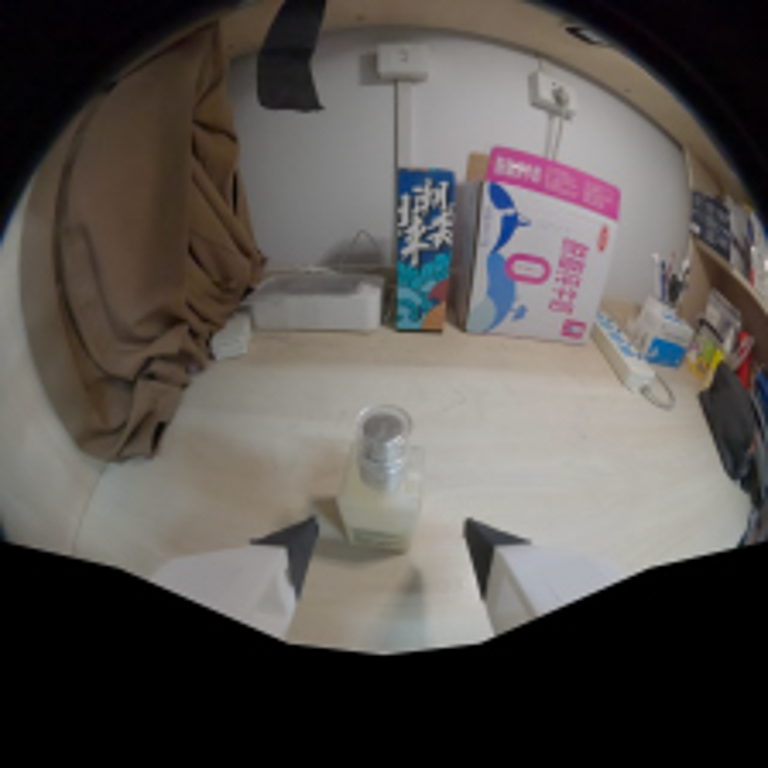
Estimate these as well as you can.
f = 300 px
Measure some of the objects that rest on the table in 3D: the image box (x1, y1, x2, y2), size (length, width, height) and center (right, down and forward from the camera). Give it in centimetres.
- clear glass bottle: [336, 405, 425, 552], [4.6, 4.2, 11.4], [0.0, 6.7, 17.3] cm

